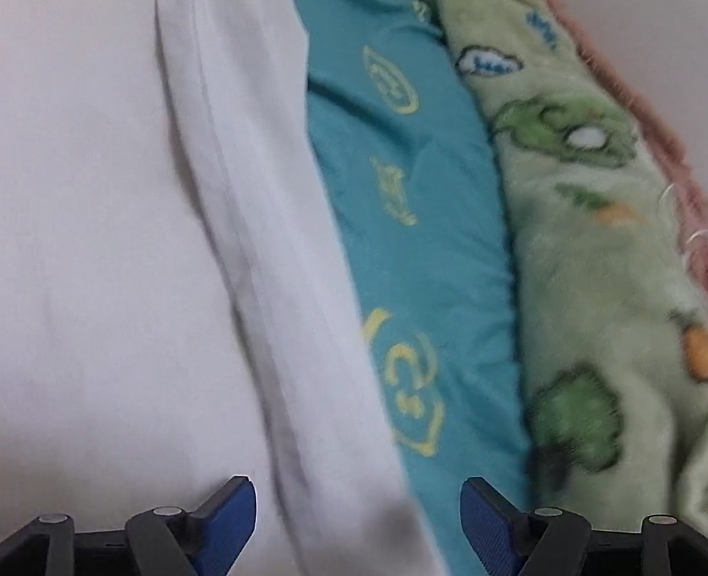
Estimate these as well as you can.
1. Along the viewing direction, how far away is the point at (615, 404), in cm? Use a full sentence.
From the lens, the point at (615, 404) is about 32.1 cm away.
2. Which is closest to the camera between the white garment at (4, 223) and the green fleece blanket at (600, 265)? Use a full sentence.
Between the white garment at (4, 223) and the green fleece blanket at (600, 265), the one closer to the camera is the white garment.
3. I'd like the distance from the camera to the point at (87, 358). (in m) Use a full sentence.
The point at (87, 358) sits 0.138 m from the camera.
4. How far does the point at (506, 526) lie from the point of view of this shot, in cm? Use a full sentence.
Looking through the camera, the point at (506, 526) is about 10.1 cm away.
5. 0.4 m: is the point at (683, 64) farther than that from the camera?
yes
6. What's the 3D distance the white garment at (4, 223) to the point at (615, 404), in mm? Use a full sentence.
The distance from the white garment at (4, 223) to the point at (615, 404) is 355 mm.
